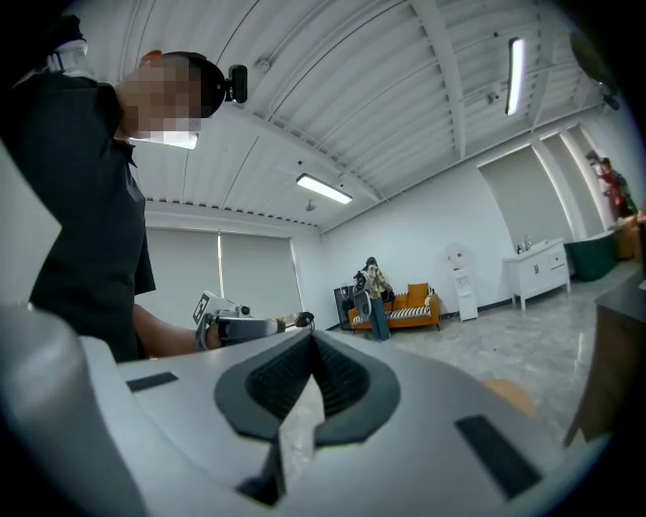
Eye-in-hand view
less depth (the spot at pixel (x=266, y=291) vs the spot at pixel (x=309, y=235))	the spot at pixel (x=266, y=291)
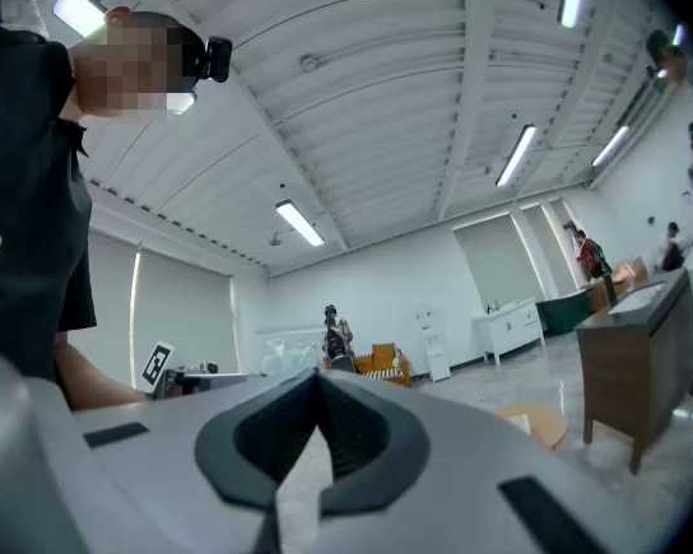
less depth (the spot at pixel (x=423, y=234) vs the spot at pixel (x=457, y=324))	the spot at pixel (x=457, y=324)
